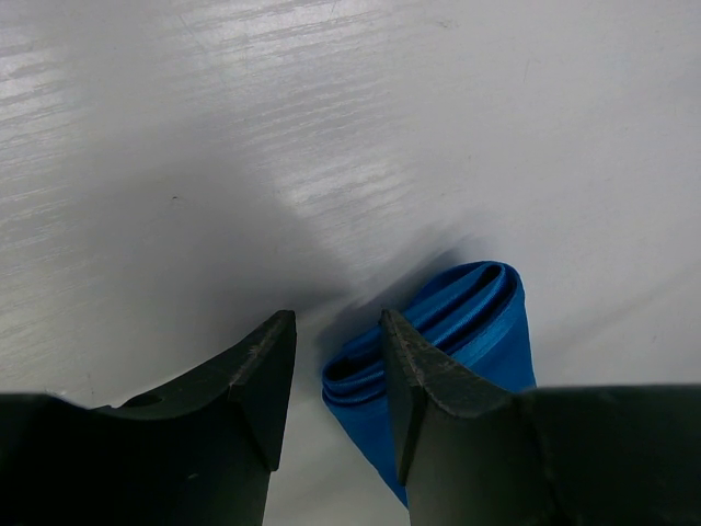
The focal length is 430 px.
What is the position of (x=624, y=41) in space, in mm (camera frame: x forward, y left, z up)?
(163, -104, 88)

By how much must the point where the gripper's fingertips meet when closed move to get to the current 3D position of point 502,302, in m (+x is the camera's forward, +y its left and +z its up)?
(0.009, -0.061, 0.004)

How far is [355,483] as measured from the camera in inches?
8.26

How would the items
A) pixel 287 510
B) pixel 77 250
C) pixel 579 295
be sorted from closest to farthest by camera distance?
pixel 77 250 < pixel 287 510 < pixel 579 295

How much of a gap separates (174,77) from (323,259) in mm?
69

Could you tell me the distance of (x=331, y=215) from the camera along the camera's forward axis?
0.458 ft

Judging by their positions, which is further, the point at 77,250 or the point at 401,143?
the point at 401,143

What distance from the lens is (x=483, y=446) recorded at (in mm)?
46

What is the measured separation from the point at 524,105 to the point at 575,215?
67mm

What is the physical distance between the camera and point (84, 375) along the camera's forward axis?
0.126 metres

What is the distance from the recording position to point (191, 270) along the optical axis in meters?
0.127

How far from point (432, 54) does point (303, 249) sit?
7.2cm

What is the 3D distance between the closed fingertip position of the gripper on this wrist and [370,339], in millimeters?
21

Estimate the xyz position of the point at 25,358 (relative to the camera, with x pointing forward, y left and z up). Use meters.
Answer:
(0.117, 0.090, -0.025)

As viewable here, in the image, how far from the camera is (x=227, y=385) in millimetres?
82

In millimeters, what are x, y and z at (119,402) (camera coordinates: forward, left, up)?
(135, 74, -42)

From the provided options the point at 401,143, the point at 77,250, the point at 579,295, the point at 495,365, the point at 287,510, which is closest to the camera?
the point at 77,250

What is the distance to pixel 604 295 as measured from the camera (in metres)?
0.237

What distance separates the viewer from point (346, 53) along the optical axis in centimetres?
11.9

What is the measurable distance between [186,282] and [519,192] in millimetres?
130

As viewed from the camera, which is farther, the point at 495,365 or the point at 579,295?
the point at 579,295

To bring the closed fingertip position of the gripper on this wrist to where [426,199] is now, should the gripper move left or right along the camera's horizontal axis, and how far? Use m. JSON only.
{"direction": "right", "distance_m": 0.032}

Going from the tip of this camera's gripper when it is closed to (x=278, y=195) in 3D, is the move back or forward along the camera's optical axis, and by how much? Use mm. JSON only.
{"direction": "back", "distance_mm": 21}

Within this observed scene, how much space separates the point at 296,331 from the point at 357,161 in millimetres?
63

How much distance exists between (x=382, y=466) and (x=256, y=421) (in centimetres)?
9.6

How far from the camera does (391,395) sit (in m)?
0.114

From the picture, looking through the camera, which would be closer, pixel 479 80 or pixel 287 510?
pixel 479 80
